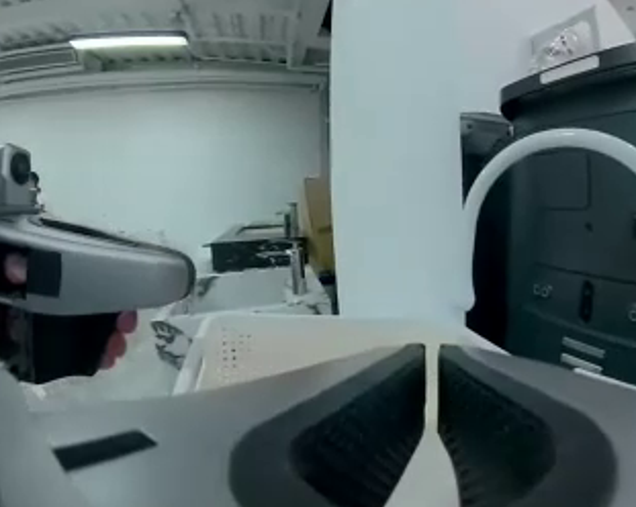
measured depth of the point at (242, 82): 366.3 cm.
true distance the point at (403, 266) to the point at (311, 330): 22.8 cm.
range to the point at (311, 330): 49.2 cm.
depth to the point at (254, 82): 366.0 cm.
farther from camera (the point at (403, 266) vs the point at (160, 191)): The point at (160, 191).
